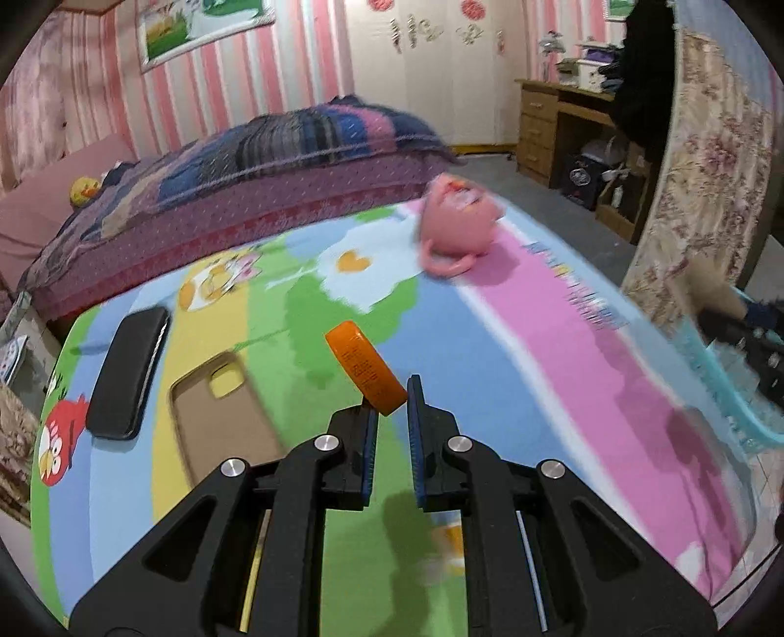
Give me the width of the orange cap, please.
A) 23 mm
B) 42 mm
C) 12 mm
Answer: C)
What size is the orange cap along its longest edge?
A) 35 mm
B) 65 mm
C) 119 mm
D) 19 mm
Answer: A)
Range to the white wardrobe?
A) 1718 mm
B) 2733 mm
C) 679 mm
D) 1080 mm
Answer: A)
